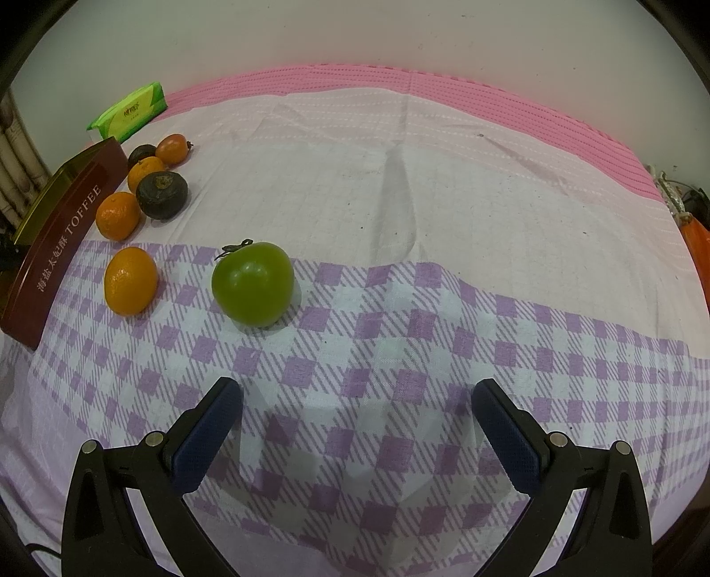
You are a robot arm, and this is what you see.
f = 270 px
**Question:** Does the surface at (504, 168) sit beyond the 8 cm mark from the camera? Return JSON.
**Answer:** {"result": true}

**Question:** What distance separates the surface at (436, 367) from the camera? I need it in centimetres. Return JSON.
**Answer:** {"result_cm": 11}

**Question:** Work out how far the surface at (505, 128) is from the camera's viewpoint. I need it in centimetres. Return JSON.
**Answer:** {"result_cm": 22}

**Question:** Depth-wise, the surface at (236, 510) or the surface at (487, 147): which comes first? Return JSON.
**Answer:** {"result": "surface at (236, 510)"}

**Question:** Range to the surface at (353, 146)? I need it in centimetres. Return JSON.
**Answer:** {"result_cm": 19}

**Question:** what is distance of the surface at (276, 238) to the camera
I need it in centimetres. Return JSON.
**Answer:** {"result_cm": 15}

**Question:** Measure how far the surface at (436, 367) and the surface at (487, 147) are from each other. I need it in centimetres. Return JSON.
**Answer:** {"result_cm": 20}

